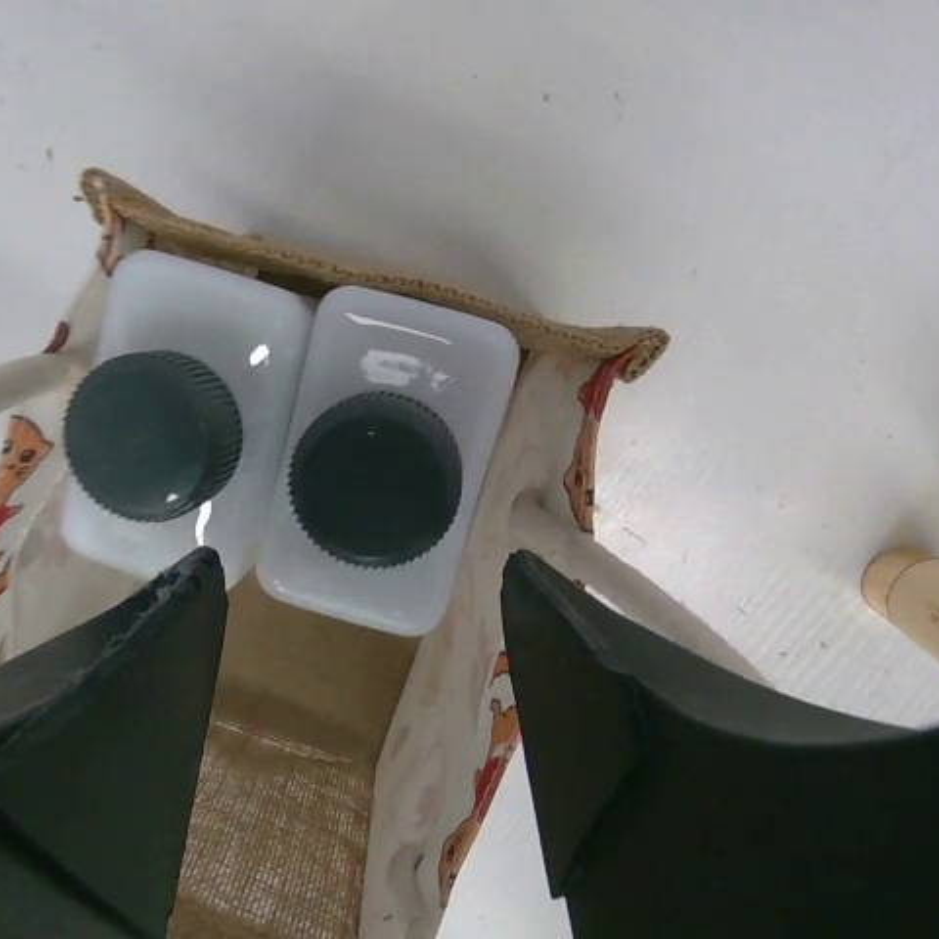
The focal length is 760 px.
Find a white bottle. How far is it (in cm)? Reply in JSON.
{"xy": [178, 415], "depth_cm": 15.3}
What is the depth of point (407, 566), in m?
0.169
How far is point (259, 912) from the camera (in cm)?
23.8
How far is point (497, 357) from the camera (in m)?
0.162
